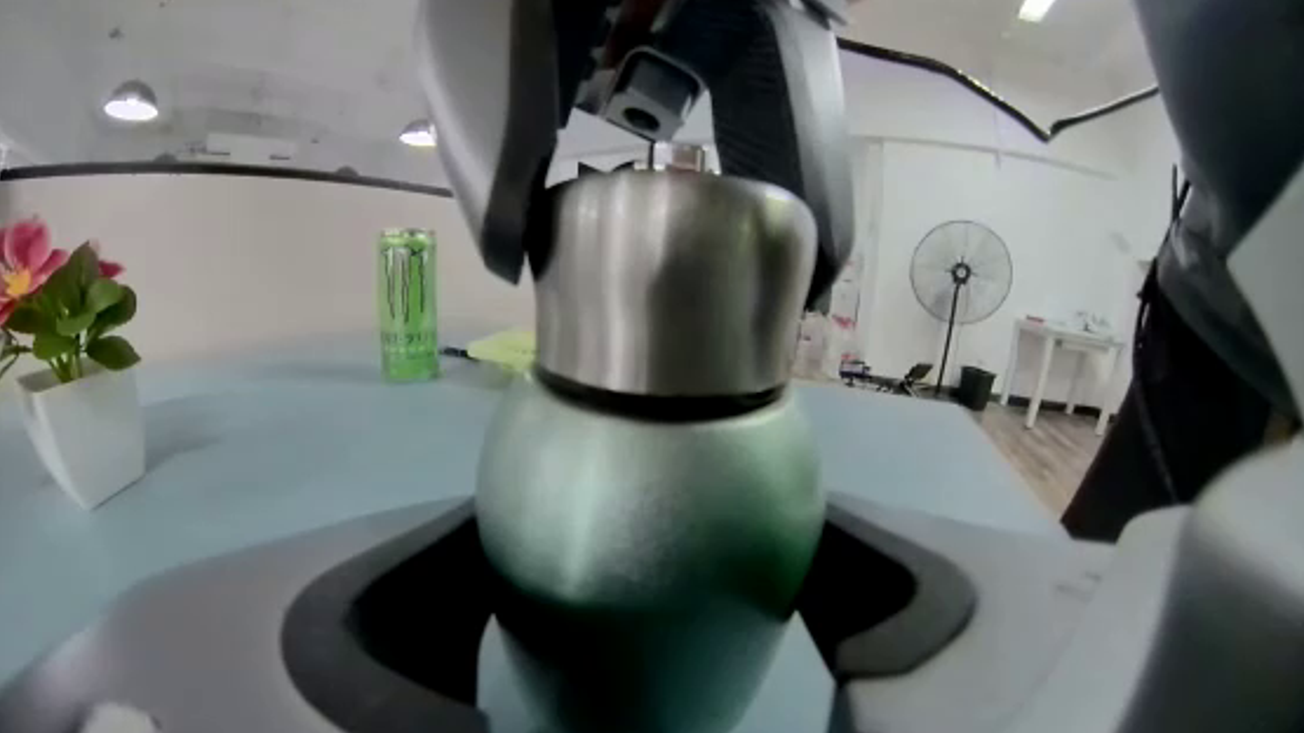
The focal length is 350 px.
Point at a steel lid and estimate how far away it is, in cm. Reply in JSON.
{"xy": [666, 280], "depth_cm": 6.2}
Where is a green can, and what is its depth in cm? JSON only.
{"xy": [407, 301], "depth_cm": 29.8}
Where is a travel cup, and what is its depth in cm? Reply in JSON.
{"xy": [644, 482], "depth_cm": 6.3}
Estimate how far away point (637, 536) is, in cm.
6.2
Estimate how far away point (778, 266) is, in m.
0.067
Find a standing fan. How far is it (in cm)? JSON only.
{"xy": [962, 276], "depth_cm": 215.9}
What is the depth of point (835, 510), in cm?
9.2
